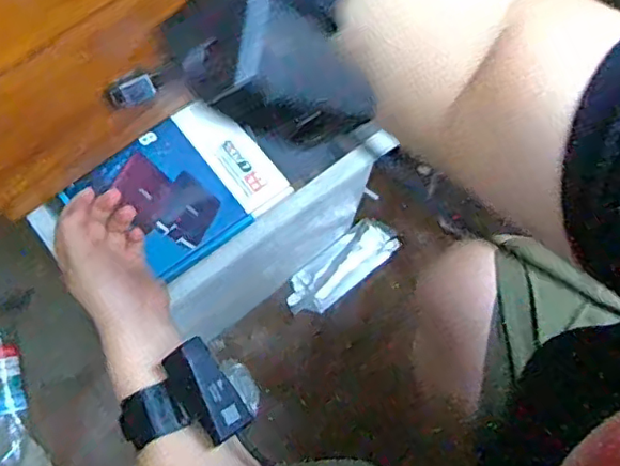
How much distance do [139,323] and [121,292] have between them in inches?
1.07

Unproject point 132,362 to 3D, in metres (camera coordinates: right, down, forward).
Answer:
(-0.128, 0.093, 0.452)

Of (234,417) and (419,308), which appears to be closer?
(234,417)

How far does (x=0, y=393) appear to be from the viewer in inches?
31.96

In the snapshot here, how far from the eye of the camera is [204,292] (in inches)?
33.37

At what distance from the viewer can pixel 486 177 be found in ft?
0.89

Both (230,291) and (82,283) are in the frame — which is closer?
(82,283)

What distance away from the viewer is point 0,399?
2.656ft

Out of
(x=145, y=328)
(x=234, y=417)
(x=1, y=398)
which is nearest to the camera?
(x=234, y=417)

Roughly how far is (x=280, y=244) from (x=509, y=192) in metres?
0.62

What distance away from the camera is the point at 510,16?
0.775 feet

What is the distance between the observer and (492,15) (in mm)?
236

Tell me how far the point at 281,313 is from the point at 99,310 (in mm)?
439

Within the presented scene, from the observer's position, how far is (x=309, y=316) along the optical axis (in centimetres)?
88.5

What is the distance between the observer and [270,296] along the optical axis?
87.8 centimetres

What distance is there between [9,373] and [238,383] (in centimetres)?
30.0

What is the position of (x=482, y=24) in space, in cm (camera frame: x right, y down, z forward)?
(6.5, -7.9, 23.8)

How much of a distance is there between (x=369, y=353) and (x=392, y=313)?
0.07m

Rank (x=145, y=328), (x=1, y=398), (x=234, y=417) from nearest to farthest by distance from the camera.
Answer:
(x=234, y=417), (x=145, y=328), (x=1, y=398)

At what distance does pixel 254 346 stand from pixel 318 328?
92 millimetres

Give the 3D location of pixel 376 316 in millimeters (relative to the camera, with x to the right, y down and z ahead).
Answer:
(96, 120, 898)

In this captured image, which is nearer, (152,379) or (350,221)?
(152,379)

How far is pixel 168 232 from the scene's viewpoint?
58.1 centimetres
